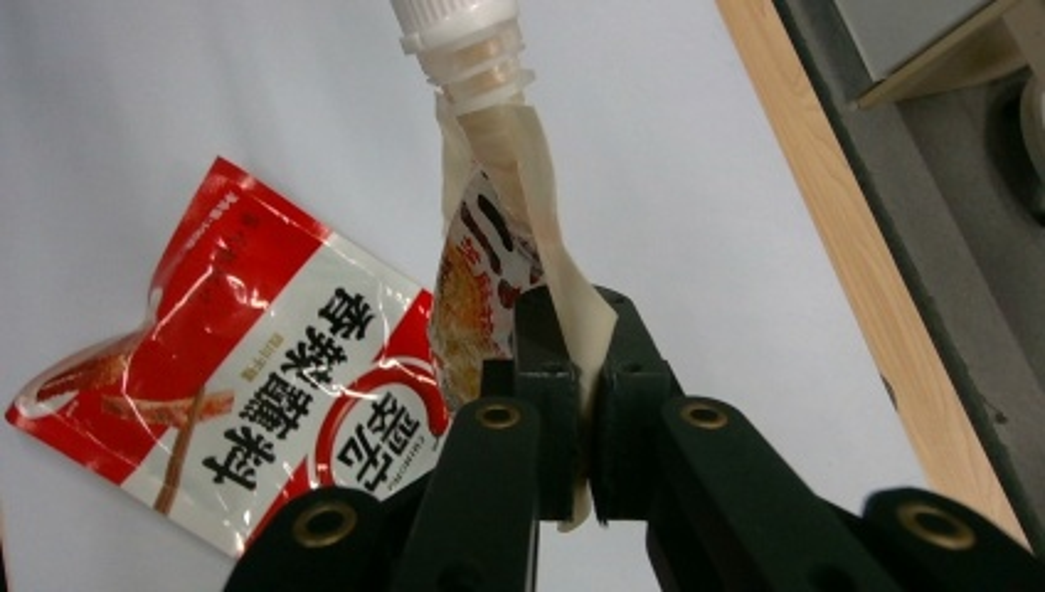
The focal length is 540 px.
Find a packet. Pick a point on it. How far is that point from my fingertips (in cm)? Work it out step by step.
Where the fingertips would meet: pixel (563, 326), depth ≈ 11.2 cm
Packet: pixel (262, 398), depth ≈ 26.0 cm
Forward = object depth − fingertip depth = 26.0 − 11.2 = 14.8 cm
Right of the fingertips ≈ -13.5 cm
Down from the fingertips ≈ 4.4 cm
Total distance = √(forward² + right² + down²) = √(14.8² + (-13.5)² + 4.4²) = 20.5 cm
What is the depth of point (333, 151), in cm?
31.2
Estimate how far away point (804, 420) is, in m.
0.349
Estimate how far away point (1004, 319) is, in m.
1.290
